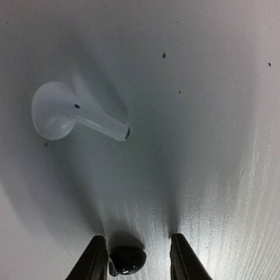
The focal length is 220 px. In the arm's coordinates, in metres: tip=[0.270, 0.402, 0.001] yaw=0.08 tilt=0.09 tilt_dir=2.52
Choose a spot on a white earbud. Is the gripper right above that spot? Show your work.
White earbud: at (75, 113)
Going straight down, the gripper lands at: (139, 239)
Error right in the image ≈ -0.018 m
Error up in the image ≈ 0.066 m
Image right, in the arm's axes = (cos(yaw), sin(yaw)) = (cos(0.08), sin(0.08)) = (0.997, 0.080)
Image up, in the arm's axes = (-sin(yaw), cos(yaw)) = (-0.080, 0.997)
Move = error right · image right + error up · image up = -0.018 · (0.997, 0.080) + 0.066 · (-0.080, 0.997) = (-0.023, 0.064) m
New position = tip + move = (0.270, 0.402) + (-0.023, 0.064) = (0.247, 0.466) m
Length of the move = √((-0.023)² + 0.064²) = 0.068 m
Lined up (within 0.02 m)? 0.068 ≥ 0.02, so no
